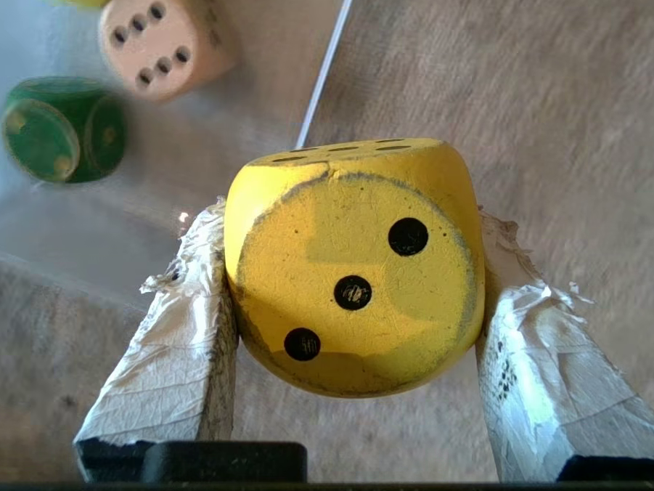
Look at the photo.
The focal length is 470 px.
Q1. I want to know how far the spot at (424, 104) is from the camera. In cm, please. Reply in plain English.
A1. In this image, the depth of the spot at (424, 104) is roughly 29.9 cm.

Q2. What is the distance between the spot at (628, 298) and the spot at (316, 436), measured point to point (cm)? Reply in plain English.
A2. In the real scene, the spot at (628, 298) and the spot at (316, 436) are separated by 27.3 cm, point to point.

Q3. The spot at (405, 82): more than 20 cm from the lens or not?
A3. Yes

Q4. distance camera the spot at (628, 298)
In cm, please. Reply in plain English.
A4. The spot at (628, 298) has a depth from the camera of 33.1 cm.

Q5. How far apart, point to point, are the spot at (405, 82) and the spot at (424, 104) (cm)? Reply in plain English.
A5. The straight-line distance between the spot at (405, 82) and the spot at (424, 104) is 1.8 cm.

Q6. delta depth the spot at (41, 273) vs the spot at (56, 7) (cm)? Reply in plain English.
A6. Relative to the spot at (56, 7), the spot at (41, 273) is further back by 9.0 cm.

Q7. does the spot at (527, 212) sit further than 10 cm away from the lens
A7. Yes

